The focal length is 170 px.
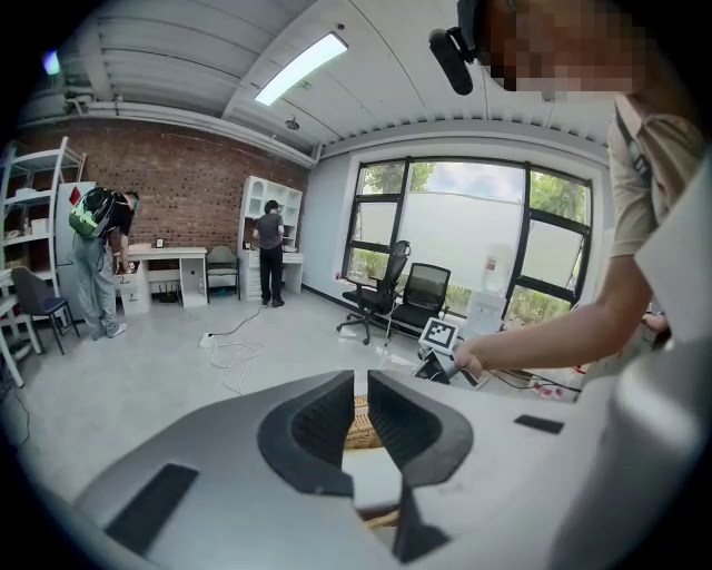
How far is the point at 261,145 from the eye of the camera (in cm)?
208.8

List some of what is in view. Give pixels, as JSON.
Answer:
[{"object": "white block", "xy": [373, 480]}]

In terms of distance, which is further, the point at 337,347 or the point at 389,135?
the point at 389,135

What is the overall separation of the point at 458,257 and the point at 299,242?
2.989m

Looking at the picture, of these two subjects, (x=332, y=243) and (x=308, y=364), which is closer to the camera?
(x=308, y=364)

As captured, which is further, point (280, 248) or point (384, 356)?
point (280, 248)

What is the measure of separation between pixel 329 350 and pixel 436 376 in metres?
1.495

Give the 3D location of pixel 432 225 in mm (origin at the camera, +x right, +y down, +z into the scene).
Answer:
(1050, -871, 2220)

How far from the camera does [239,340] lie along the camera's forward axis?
140.6cm

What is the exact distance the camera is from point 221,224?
2.178 m

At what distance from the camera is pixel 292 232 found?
3010mm

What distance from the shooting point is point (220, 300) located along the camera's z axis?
210.3 cm

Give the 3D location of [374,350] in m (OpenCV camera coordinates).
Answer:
(0.168, 0.697, 1.755)

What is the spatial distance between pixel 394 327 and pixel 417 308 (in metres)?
0.554

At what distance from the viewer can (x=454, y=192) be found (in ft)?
6.497

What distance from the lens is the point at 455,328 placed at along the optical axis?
0.981ft

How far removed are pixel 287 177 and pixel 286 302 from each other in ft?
7.888

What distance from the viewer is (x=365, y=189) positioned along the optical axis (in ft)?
9.191
